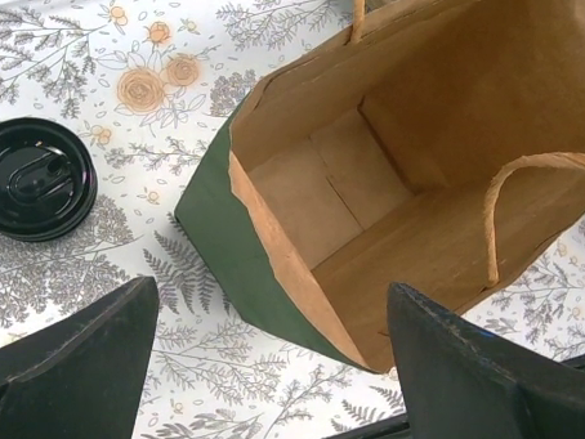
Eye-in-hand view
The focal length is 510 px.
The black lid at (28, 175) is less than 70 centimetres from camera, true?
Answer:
Yes
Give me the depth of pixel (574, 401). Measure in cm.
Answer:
Roughly 6.3 centimetres from the viewpoint.
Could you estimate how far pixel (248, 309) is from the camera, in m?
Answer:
Looks like 0.369 metres.
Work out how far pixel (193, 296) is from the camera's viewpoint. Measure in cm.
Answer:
Roughly 42.9 centimetres.
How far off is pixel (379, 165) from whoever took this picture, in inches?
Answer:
It's 19.2 inches away.
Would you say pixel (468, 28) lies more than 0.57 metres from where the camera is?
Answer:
No
